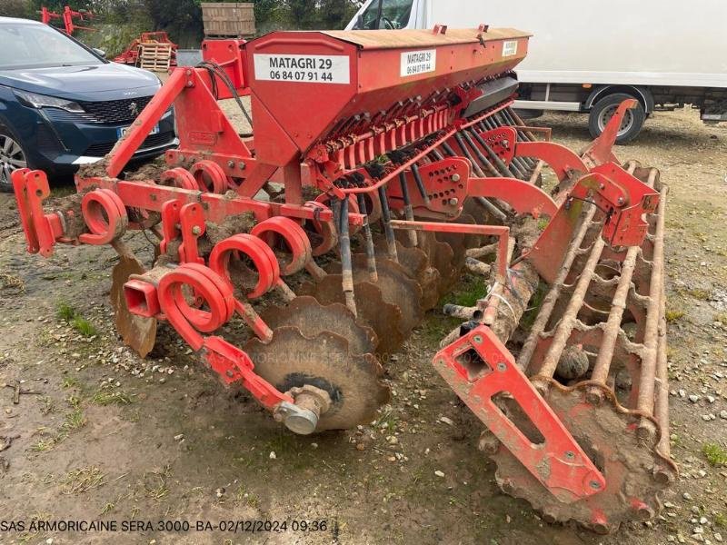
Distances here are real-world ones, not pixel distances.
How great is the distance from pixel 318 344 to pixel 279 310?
1.37 ft

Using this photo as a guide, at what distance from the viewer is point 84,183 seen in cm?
342

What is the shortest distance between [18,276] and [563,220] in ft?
13.6

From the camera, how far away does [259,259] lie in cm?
263

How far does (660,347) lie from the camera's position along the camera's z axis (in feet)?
8.95

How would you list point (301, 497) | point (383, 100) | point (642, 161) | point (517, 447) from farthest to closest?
point (642, 161) → point (383, 100) → point (301, 497) → point (517, 447)

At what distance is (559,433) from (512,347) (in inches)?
54.9

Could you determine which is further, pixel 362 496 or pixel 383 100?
pixel 383 100

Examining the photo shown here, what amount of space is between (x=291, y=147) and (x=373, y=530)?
1.87 metres

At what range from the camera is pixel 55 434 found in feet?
9.50

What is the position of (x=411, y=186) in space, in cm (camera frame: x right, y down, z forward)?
(35, -63, 408)

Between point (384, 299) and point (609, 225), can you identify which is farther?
point (384, 299)

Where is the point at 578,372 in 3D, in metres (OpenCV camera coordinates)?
(1.13, 0.53, 2.90)

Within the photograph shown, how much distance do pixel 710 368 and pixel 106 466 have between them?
352cm

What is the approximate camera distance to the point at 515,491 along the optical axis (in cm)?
227

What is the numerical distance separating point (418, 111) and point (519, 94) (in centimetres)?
672

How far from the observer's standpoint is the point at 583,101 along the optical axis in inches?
376

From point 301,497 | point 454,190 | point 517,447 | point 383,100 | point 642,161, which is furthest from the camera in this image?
point 642,161

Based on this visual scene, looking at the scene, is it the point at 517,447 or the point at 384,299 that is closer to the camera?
the point at 517,447

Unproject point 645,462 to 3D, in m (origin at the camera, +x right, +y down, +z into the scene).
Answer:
(1.02, 0.69, 2.00)

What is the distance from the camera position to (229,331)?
3.82 m

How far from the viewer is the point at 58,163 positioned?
5660 millimetres

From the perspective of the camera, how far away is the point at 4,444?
9.28ft
